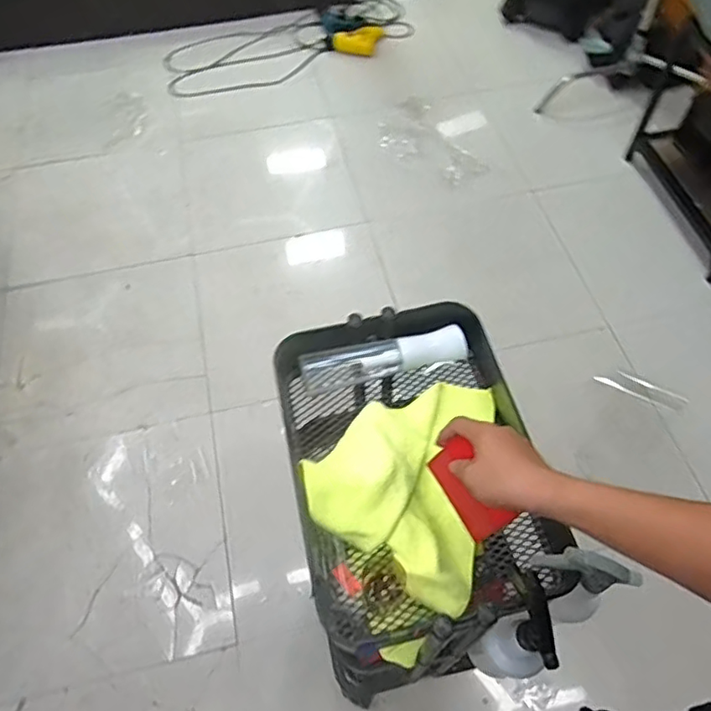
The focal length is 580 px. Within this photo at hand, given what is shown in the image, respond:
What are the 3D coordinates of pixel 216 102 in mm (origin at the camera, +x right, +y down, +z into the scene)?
(-592, -1078, 2495)

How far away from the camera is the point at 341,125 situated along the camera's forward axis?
6.939ft

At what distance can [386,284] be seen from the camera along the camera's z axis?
185.1cm

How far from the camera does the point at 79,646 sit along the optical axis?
1.30m

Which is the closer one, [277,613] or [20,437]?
[277,613]

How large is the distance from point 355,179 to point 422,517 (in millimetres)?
1676

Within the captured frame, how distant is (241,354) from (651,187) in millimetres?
1450

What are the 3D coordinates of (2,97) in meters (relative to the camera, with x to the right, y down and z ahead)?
(-1.416, -1.036, 2.354)

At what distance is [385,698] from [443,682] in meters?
0.12

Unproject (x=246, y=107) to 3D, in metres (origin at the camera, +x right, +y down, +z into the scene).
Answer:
(-0.473, -1.071, 2.527)

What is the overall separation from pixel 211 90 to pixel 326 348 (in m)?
2.04

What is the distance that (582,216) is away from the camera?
2047mm

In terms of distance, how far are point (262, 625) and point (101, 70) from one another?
2294 millimetres

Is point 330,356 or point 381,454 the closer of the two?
point 381,454

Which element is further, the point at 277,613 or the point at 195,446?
the point at 195,446

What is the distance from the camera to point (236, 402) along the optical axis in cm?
164.3

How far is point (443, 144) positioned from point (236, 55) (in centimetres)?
102.6

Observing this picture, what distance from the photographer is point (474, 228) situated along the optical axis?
6.160 ft

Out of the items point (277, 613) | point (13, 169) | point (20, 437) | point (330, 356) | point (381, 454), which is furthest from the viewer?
point (13, 169)

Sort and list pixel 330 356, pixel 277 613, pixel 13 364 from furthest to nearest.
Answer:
pixel 13 364
pixel 277 613
pixel 330 356

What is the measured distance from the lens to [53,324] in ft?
5.91

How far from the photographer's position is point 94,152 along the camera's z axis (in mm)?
2166

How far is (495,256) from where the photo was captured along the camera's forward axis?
1.86 metres
